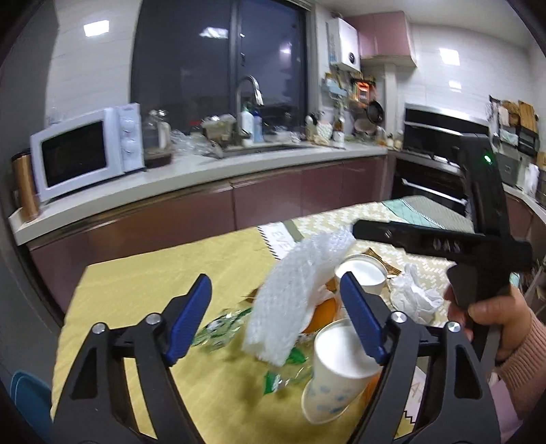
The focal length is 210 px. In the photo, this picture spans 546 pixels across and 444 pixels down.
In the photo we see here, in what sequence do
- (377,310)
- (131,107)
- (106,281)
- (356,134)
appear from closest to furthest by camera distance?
(377,310)
(106,281)
(131,107)
(356,134)

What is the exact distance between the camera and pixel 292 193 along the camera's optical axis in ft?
2.883

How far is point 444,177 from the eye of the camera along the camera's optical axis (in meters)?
1.252

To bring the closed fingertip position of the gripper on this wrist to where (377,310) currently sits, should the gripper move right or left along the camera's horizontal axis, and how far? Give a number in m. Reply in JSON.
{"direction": "right", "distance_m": 0.046}

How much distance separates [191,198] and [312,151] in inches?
24.51

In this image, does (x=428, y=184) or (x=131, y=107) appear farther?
(x=428, y=184)

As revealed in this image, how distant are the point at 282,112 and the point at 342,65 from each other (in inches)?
31.20

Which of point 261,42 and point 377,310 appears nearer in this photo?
point 377,310

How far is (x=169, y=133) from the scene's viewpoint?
831 millimetres

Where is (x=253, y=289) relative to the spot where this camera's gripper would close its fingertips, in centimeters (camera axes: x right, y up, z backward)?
(-2.8, -5.7, -14.0)

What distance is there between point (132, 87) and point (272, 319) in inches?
51.32

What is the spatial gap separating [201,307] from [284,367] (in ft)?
0.431

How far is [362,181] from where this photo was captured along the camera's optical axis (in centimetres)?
131.1

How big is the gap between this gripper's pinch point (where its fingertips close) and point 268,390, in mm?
119

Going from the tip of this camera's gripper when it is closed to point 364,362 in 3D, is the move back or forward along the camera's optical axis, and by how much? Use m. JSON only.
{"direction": "back", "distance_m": 0.034}

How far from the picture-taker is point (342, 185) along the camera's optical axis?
44.91 inches

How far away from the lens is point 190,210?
60.9 centimetres

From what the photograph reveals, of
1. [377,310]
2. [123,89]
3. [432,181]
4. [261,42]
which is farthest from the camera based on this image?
[432,181]

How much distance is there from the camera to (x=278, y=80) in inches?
56.41

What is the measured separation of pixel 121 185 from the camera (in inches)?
19.57

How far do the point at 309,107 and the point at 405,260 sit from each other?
175.0cm

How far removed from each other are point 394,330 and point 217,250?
32.0cm

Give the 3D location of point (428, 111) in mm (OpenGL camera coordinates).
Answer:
(1464, 1041, -1395)

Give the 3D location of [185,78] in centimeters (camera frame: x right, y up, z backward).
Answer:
(-54.5, 87.0, -97.4)

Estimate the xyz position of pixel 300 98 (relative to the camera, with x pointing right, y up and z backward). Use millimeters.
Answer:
(229, 1109, -1657)

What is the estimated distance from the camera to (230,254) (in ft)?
1.126
